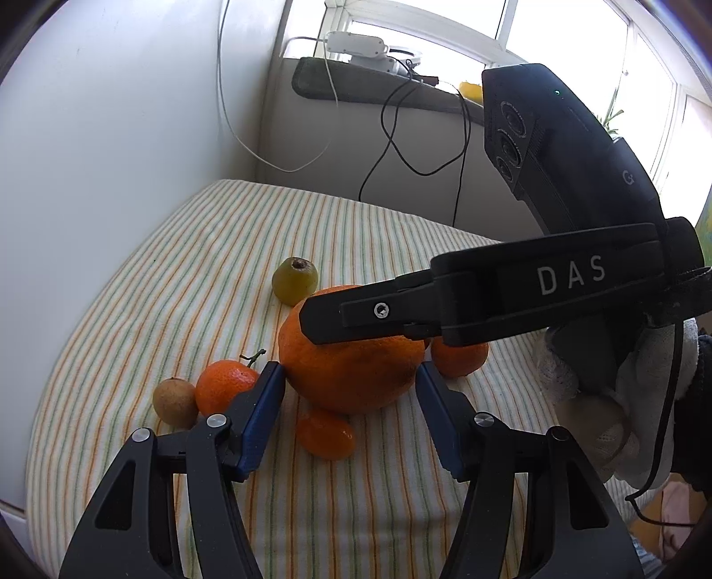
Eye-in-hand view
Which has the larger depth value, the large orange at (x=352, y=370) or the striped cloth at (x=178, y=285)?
the striped cloth
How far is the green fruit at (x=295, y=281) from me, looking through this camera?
17.9cm
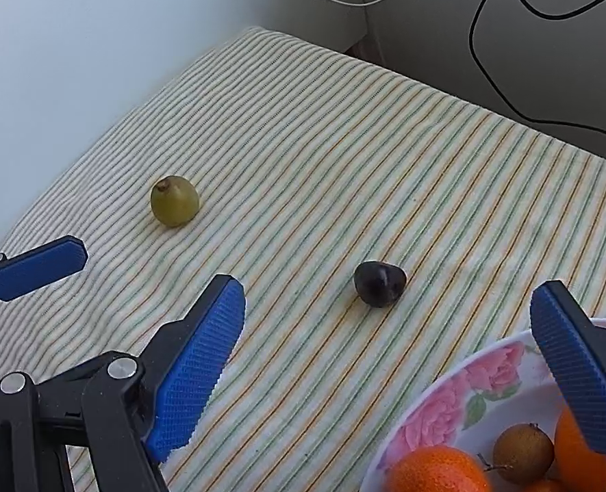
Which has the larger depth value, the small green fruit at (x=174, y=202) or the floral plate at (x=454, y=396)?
the small green fruit
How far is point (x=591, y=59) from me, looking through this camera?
32.1cm
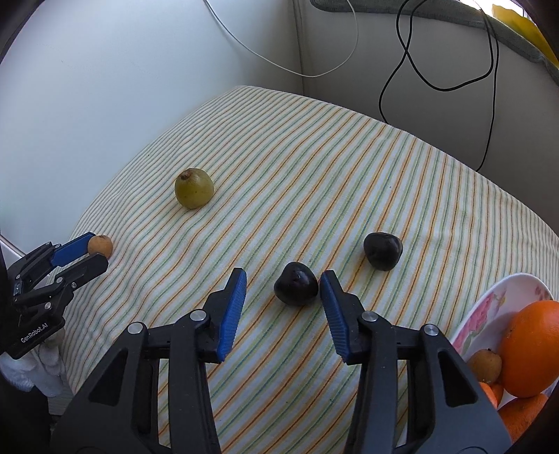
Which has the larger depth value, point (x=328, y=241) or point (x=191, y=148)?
point (x=191, y=148)
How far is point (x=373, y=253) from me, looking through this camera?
11.4cm
